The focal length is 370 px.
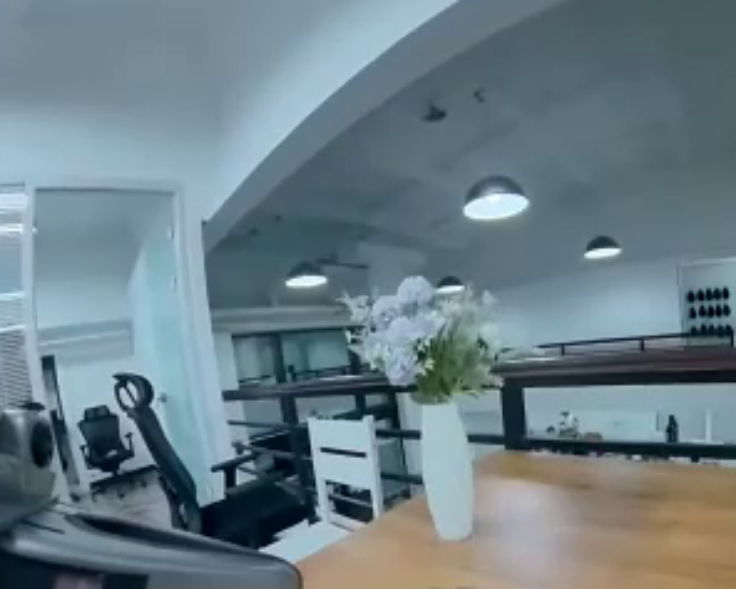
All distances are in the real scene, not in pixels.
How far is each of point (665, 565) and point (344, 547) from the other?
0.47 m

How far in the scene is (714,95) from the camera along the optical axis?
2887 mm

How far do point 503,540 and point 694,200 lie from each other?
20.640 feet

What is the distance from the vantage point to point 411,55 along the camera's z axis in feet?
4.55

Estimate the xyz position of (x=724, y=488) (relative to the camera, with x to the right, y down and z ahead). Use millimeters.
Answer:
(598, 294, 391)

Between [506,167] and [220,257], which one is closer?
[506,167]

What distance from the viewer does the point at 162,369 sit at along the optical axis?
2.85 m

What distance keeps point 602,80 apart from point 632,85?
0.35 m

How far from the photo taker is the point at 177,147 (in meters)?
2.61

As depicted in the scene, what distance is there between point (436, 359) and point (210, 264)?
5.39 m

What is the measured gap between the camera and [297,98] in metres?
1.84

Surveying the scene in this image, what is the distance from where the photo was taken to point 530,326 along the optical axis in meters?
6.31

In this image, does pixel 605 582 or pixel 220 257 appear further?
pixel 220 257

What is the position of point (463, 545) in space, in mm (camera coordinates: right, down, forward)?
(126, 354, 439)

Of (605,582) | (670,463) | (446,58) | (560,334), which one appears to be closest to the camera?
(605,582)

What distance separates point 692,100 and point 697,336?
12.312 ft

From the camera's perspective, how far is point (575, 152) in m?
4.32

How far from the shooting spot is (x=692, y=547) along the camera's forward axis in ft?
0.93

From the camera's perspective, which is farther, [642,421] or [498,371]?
[642,421]

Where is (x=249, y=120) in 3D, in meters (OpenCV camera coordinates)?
(-0.701, -1.027, 2.255)

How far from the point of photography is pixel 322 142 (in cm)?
192.6

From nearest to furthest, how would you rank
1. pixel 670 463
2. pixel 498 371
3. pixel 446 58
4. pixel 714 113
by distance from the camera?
pixel 670 463 → pixel 498 371 → pixel 446 58 → pixel 714 113

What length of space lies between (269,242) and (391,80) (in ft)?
14.41
